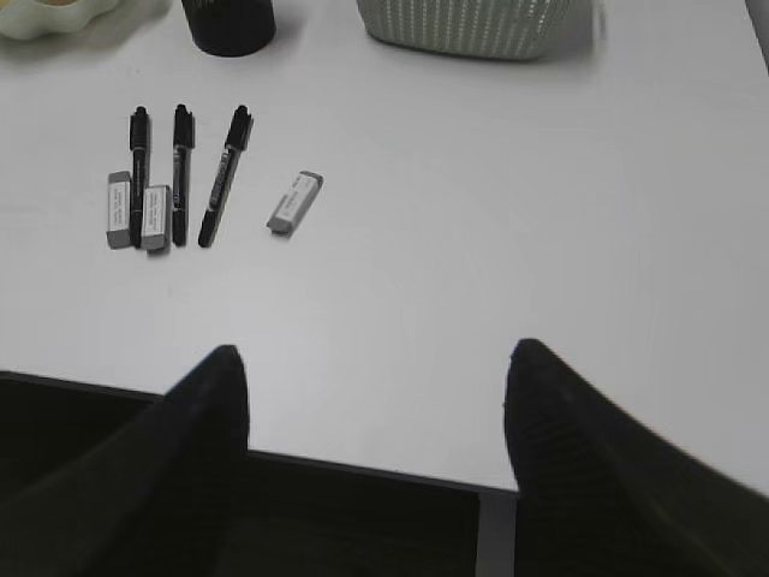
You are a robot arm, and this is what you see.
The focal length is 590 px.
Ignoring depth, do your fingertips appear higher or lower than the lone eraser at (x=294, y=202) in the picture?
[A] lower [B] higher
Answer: [A] lower
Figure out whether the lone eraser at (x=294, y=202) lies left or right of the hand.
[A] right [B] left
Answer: [B] left
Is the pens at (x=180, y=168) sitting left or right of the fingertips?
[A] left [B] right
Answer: [A] left
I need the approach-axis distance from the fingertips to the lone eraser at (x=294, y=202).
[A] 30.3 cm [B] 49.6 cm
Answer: [A] 30.3 cm
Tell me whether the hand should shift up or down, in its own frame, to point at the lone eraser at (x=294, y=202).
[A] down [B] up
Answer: [A] down
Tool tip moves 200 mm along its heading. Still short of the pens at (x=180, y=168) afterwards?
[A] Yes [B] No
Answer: [A] Yes
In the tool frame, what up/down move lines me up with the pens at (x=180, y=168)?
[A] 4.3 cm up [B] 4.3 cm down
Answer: [B] 4.3 cm down
